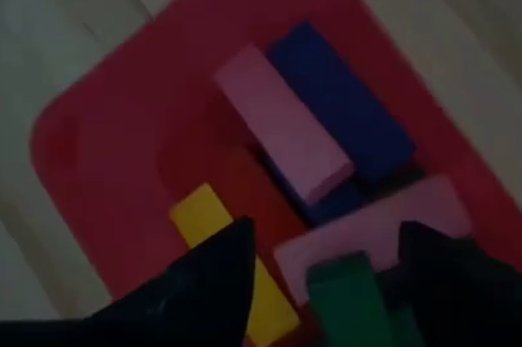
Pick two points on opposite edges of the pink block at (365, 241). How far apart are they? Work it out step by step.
True size: about 7.4 cm
Opposite edges: (283, 276), (460, 201)
Size in pixels = sqrt((460 - 283)^2 + (276 - 201)^2) = 192 px
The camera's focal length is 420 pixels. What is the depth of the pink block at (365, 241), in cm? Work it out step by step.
Distance from the camera = focal length * true size / size in pixels = 420 * 7.4 / 192 = 16.2 cm
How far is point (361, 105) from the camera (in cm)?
17.3
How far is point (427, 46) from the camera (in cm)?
18.8
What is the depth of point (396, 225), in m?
0.158
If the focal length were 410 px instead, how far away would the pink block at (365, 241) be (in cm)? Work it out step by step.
Distance from the camera = focal length * true size / size in pixels = 410 * 7.4 / 192 = 15.8 cm
